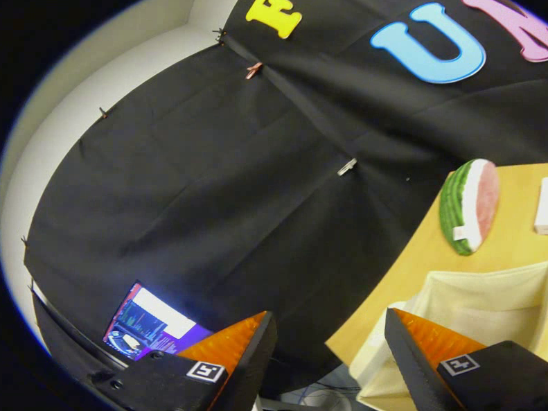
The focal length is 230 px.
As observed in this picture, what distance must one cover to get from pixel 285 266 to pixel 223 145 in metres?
0.650

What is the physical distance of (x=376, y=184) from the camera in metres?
0.980

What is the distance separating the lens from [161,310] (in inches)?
26.96

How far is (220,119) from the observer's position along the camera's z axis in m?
0.956

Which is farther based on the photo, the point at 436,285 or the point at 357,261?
the point at 357,261

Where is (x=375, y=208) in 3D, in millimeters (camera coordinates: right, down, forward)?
(480, 11, 1002)

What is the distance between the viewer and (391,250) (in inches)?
39.15

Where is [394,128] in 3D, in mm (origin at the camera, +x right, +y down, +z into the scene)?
(441, -354, 742)

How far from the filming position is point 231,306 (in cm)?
89.6

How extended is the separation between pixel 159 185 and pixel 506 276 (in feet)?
3.659

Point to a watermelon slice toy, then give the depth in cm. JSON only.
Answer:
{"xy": [469, 205], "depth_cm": 36.0}

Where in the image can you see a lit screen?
(149, 324)

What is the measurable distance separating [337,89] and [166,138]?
0.770 metres

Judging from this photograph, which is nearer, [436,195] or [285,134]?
[436,195]

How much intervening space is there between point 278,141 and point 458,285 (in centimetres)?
90.6

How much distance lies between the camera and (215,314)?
34.87 inches

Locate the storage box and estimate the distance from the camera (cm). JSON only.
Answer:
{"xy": [483, 296], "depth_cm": 20.0}

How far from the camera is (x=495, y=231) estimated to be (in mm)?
339

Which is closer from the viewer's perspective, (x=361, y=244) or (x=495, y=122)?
(x=495, y=122)

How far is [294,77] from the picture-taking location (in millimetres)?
889
